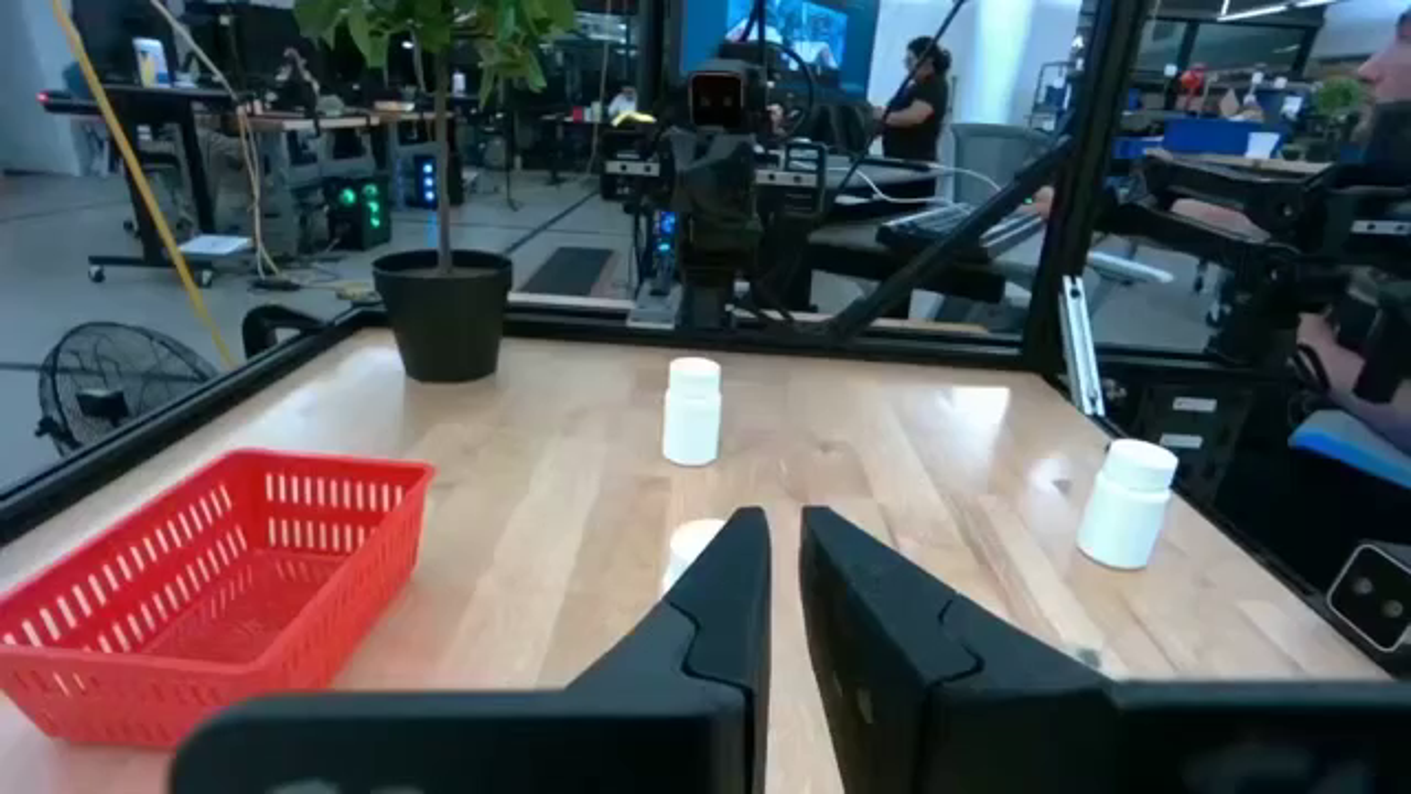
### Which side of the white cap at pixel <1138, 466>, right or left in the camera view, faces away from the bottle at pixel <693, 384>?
right

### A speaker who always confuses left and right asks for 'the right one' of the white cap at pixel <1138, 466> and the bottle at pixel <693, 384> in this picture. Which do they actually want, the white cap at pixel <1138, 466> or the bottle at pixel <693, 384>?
the bottle

